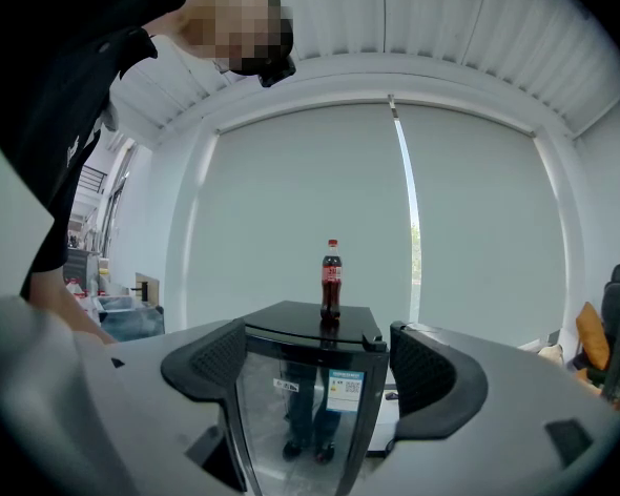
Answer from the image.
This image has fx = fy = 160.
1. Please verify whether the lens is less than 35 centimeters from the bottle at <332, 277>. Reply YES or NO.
NO.
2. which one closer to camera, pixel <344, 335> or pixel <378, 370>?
Pixel <378, 370>.
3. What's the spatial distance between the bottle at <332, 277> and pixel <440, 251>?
73.5 centimeters.
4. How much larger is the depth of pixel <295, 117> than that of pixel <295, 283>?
18.2 centimeters.
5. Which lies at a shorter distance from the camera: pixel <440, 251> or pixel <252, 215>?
Pixel <440, 251>.
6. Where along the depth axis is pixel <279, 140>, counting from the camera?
111.4 centimeters.
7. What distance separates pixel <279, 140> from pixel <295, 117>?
27.5 centimeters.
